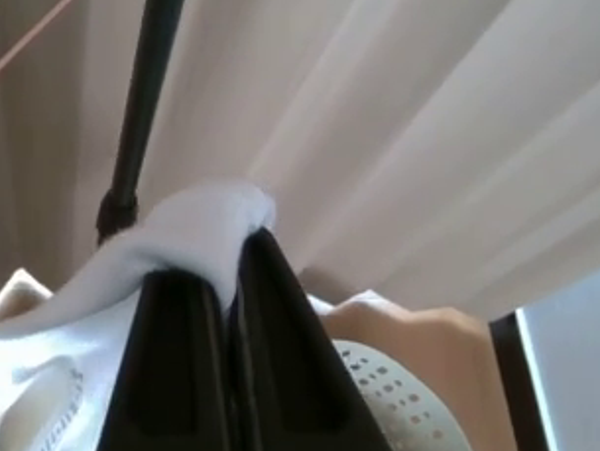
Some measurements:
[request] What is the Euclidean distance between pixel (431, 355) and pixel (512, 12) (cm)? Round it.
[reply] Around 88 cm, point to point.
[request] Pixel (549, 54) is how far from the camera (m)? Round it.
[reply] It's roughly 0.71 m from the lens.
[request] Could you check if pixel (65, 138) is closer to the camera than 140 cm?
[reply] yep
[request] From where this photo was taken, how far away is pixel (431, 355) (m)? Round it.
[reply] It's 1.39 m away.
